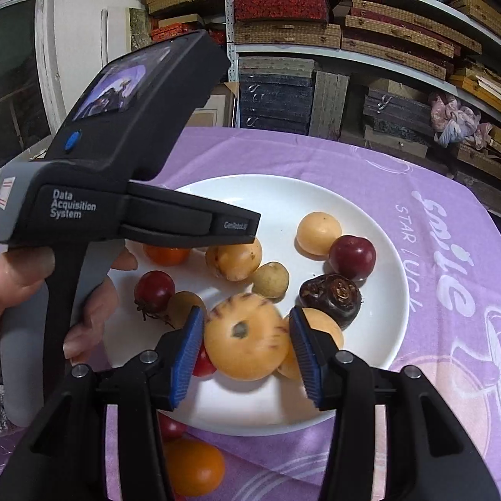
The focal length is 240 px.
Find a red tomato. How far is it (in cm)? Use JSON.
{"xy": [164, 256], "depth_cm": 19.2}
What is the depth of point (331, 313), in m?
0.150
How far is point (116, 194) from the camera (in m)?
0.066
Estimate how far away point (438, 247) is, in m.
0.226
